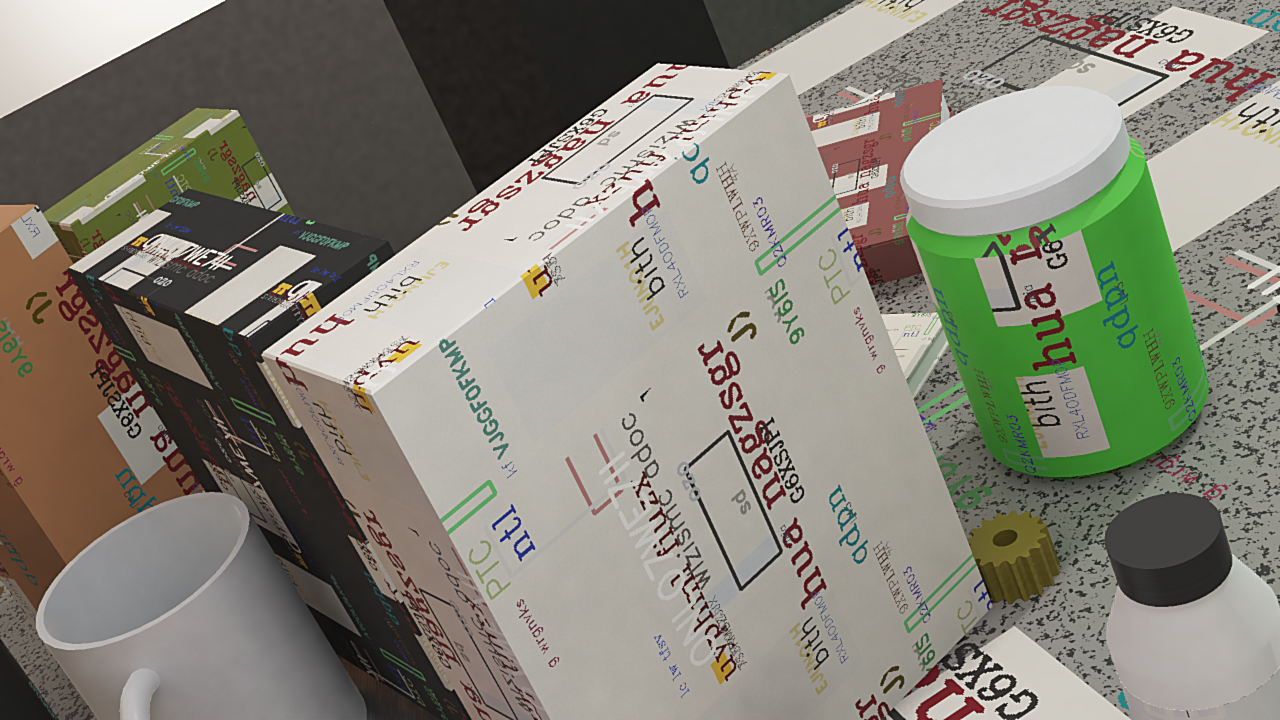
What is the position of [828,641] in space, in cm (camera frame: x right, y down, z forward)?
(6.0, 8.9, 60.4)

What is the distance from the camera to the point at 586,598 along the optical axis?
53.9cm

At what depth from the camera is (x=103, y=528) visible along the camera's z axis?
0.81 metres

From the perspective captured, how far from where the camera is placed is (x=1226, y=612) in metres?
0.49

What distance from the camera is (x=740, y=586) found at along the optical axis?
0.58 meters

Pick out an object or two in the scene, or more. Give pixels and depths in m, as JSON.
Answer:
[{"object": "bottle", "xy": [1189, 616], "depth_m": 0.485}, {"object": "gear", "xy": [1014, 556], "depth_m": 0.643}]

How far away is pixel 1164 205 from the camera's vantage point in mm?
828

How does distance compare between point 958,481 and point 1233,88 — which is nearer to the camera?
point 958,481

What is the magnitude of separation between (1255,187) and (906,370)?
0.578ft

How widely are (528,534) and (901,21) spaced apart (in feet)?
2.17

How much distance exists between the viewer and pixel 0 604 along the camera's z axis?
93.6 cm

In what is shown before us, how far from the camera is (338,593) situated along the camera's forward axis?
719mm

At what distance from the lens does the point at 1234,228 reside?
791 mm

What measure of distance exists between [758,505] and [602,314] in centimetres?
8.8

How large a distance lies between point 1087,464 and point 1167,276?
0.07 meters

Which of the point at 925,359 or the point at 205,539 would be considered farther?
the point at 925,359

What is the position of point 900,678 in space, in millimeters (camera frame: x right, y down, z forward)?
(86, 105, 628)

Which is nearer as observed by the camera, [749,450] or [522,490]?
[522,490]
